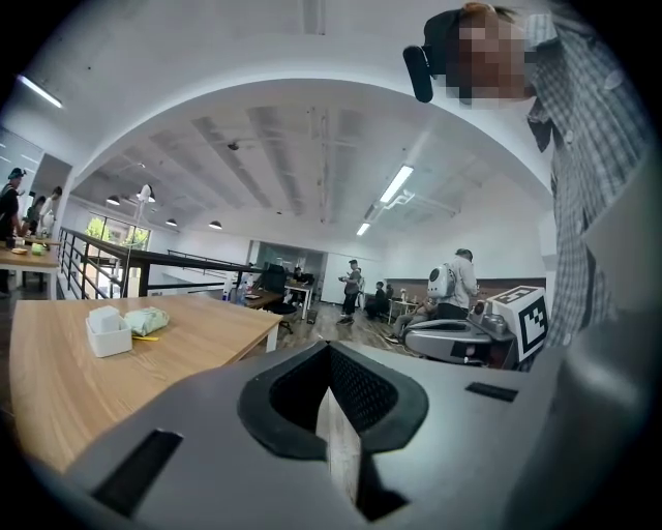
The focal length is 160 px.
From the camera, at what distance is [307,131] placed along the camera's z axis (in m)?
2.282

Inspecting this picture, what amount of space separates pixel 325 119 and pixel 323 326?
376.6 cm

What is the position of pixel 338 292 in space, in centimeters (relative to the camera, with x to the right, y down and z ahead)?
(36.7, 105.2, 569.8)

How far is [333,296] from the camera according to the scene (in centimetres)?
568.0

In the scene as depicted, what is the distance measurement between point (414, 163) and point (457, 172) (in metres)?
0.806

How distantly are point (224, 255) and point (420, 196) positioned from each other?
20.762ft

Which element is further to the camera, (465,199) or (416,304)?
(416,304)

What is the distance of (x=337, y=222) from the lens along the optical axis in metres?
5.828

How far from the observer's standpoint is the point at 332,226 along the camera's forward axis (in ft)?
19.076

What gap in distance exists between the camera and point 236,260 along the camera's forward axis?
5376mm

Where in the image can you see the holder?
(108, 331)

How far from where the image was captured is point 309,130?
6.752 feet

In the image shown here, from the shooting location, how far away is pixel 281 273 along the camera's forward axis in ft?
9.372

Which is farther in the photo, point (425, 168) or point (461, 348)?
point (425, 168)

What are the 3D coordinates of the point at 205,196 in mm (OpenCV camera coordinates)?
(-4651, -2562, 4721)

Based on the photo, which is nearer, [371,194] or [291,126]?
[291,126]

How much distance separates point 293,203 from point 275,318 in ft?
16.148

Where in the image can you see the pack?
[145,320]

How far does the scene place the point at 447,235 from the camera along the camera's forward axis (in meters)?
2.838
